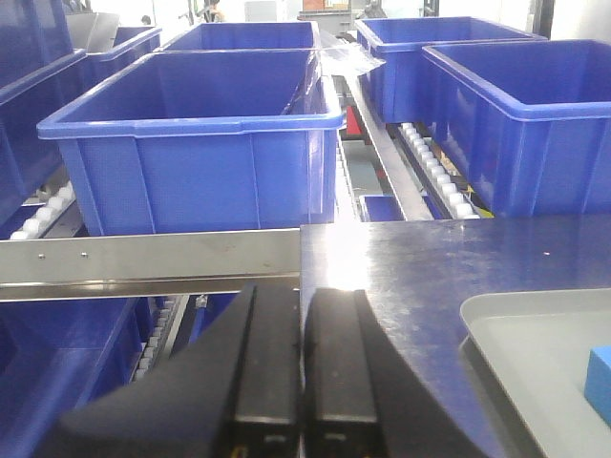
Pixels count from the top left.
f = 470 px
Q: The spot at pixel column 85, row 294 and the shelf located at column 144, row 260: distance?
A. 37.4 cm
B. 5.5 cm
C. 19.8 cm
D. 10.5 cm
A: D
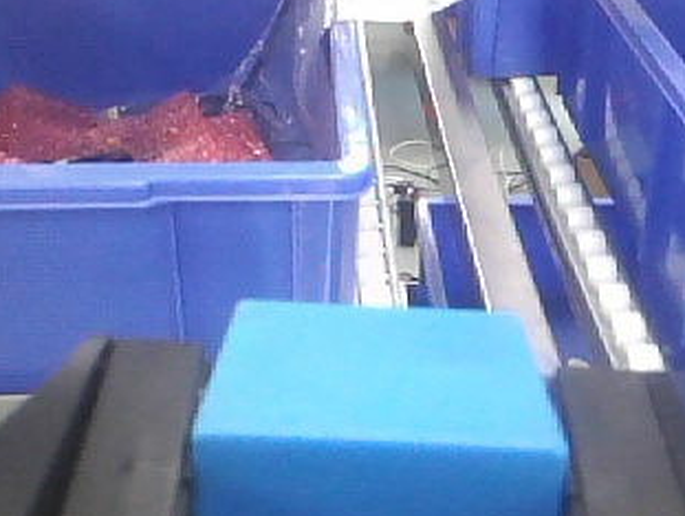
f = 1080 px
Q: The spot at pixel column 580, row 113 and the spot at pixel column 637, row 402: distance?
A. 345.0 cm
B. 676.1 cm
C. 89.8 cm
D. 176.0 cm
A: C
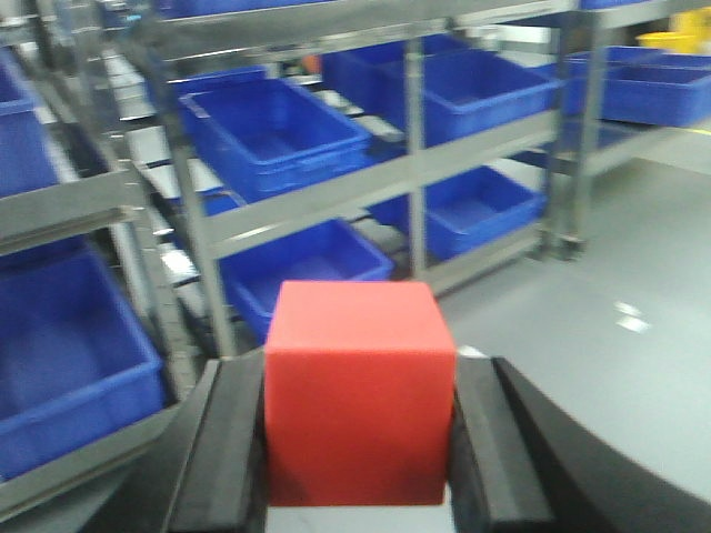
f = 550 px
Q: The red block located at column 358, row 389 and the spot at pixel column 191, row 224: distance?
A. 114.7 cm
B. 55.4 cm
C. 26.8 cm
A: A
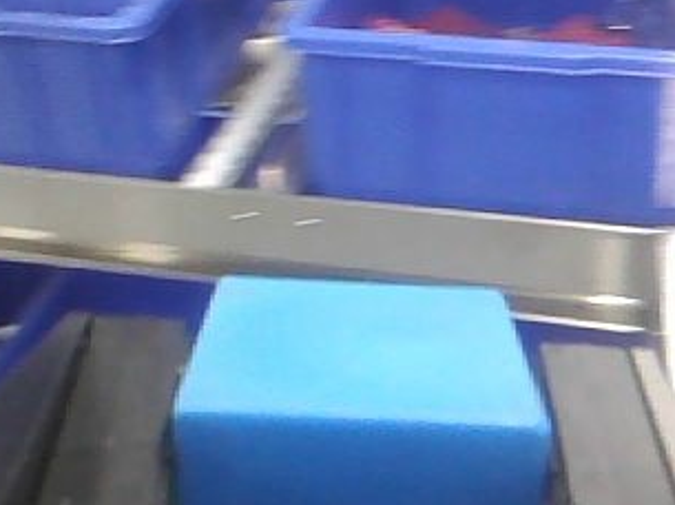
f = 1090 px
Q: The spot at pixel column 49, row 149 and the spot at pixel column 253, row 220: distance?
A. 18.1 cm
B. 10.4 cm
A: A
